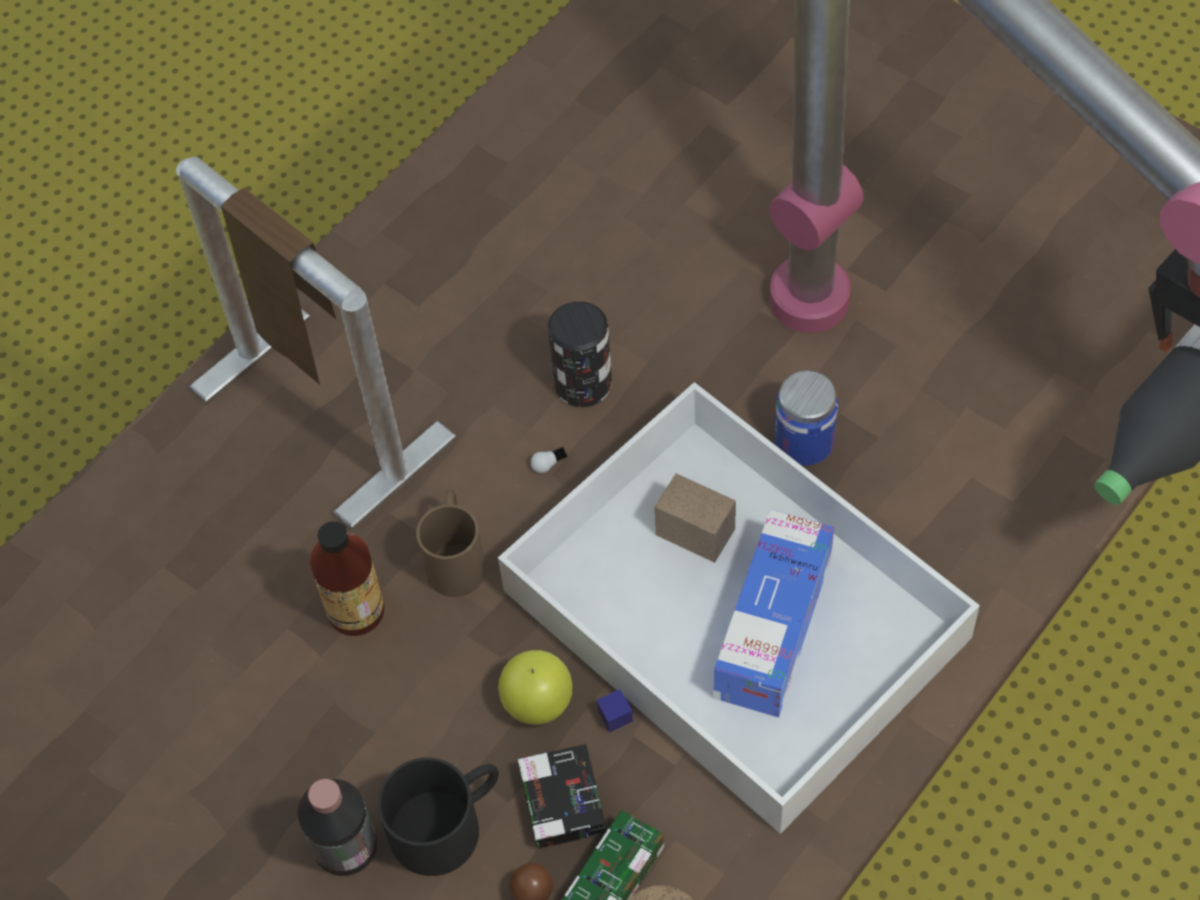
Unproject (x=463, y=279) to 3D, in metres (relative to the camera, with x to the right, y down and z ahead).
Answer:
(-0.161, -0.202, 2.482)

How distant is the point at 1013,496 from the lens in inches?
90.44

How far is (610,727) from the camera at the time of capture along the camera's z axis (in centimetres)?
216.3

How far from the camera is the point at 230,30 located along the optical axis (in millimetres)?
3547

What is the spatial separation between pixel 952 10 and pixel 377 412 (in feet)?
3.202

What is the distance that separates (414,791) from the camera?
213.0 centimetres

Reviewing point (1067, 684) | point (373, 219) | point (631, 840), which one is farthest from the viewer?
point (1067, 684)

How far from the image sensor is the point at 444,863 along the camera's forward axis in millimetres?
2076

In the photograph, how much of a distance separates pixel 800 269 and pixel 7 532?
1.333 metres

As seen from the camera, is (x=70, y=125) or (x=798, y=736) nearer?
(x=798, y=736)

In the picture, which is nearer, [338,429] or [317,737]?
[317,737]

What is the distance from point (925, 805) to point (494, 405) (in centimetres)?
85.1

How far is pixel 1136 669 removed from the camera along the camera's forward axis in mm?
2864

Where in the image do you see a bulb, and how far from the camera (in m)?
(547, 459), 2.323 m

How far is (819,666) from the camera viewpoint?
7.210ft

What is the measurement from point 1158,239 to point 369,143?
55.71 inches

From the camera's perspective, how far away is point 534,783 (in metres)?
2.117

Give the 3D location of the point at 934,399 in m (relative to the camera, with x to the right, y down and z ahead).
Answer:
(0.377, -0.057, 2.367)
